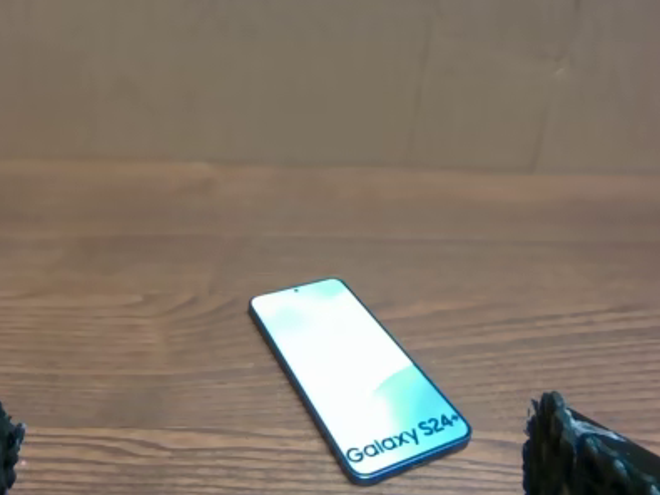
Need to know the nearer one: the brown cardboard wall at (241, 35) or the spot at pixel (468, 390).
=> the spot at pixel (468, 390)
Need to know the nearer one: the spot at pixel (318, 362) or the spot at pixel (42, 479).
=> the spot at pixel (42, 479)
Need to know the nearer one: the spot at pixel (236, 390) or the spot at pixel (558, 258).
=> the spot at pixel (236, 390)
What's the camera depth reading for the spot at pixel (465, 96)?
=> About 60.4 centimeters.
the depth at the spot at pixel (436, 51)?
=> The camera is 57.6 centimeters from the spot at pixel (436, 51).
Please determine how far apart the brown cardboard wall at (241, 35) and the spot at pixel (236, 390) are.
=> 38.1 centimeters
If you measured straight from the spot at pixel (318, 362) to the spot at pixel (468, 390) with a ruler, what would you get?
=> Around 9.2 centimeters, point to point.
